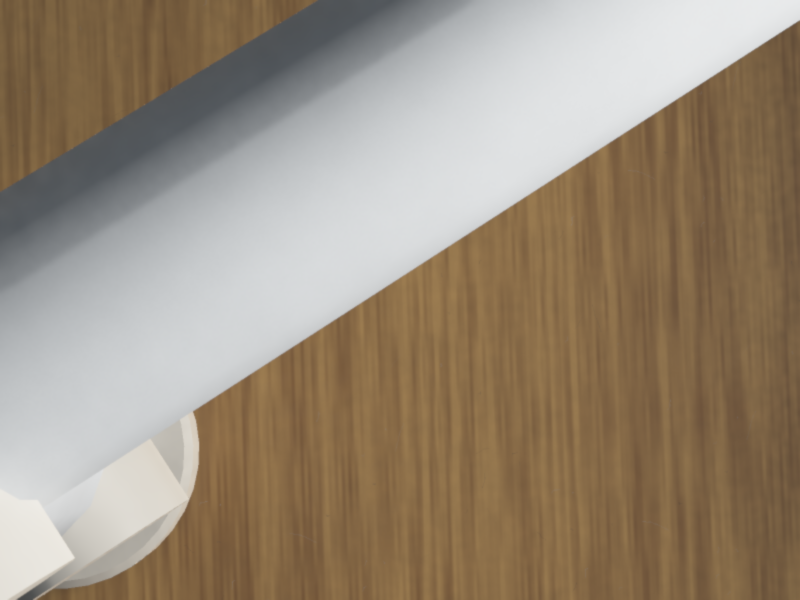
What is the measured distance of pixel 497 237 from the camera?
38.17 inches

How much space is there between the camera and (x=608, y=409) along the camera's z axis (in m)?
0.97

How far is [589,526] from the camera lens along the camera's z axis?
3.160 ft

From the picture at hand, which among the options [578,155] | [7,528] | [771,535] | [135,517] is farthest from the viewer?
[771,535]

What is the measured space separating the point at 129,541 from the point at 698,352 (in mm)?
303

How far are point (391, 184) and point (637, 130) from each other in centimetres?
49.7

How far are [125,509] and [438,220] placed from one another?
1.163ft

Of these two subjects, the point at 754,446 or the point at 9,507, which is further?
the point at 754,446

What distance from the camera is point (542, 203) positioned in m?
0.97

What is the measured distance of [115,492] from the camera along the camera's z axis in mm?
819

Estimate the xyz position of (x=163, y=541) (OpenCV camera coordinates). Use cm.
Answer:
(-12.1, 12.3, 96.2)

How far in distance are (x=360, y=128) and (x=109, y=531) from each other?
0.37 meters

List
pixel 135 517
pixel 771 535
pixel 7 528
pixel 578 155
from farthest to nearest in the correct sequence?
pixel 771 535, pixel 135 517, pixel 578 155, pixel 7 528

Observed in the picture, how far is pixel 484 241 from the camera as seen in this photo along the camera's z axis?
969 millimetres

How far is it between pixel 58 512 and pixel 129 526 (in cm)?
10.2

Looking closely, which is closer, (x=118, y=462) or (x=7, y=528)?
(x=7, y=528)

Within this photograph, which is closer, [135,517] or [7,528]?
[7,528]

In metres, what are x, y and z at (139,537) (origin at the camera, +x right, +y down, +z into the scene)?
(-0.128, 0.117, 0.928)

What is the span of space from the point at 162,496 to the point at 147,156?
37.2cm

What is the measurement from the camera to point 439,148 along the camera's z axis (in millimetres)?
497

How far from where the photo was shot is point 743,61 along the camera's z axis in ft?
3.19

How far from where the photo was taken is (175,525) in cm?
96.3

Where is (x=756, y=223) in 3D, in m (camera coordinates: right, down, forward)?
(0.183, -0.039, 0.970)
